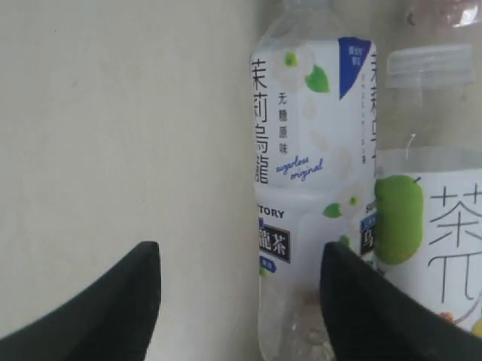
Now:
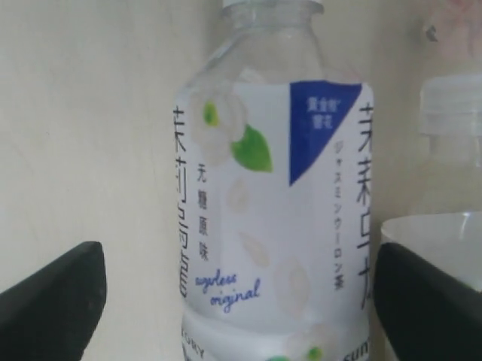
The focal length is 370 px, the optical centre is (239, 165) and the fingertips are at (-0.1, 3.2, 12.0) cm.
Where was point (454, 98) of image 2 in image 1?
[408, 63]
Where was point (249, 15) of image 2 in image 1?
[295, 0]
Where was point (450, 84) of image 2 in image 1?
[407, 54]
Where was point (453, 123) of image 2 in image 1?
[406, 80]
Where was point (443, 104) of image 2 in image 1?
[401, 67]
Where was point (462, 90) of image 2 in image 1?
[414, 58]
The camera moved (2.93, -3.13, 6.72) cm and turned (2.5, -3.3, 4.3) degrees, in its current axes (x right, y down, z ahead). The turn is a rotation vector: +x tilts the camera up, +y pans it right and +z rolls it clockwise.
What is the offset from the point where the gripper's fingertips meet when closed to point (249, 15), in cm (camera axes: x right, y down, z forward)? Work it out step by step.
In image 1: (295, 0)
Lens distortion: small
Corrected for the turn = (295, 0) rotated by (-2.5, 3.3, -4.3) degrees = (304, 13)
Shift in x = 304 - 249 = 55 px
Pixels from centre = 304 - 239 = 65 px
Depth = (focal length * move right - pixels from centre * move ahead) / shift = (370 * 2.93 - 65 * 6.72) / 55 = (1084.1 - 436.8) / 55 = 647.3 / 55 = 11.8 cm
Right of the camera = (x - centre x) * depth / focal length = (249 - 239) * 11.8 / 370 = 0.3 cm
Down from the camera = (y - centre y) * depth / focal length = (15 - 165) * 11.8 / 370 = -4.8 cm
From the fingertips = (right, down, depth) - fingertips = (0.3, -4.8, 11.8) - (-0.1, 3.2, 12.0) = (0.4, -8.0, -0.2) cm
Between the fingers? no
